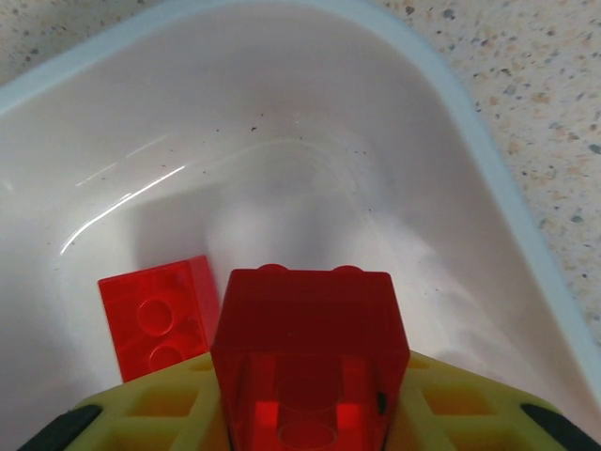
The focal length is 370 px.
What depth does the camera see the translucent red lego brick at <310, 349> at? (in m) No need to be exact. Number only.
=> 0.06
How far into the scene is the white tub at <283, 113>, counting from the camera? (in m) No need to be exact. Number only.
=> 0.13
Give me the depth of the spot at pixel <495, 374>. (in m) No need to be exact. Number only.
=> 0.14
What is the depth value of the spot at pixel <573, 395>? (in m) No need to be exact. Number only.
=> 0.14
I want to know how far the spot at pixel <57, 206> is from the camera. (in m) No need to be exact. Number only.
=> 0.13
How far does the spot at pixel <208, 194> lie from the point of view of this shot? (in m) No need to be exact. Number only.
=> 0.14
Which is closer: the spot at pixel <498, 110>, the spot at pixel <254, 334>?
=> spot at pixel <254, 334>
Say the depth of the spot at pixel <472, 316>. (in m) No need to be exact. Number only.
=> 0.14
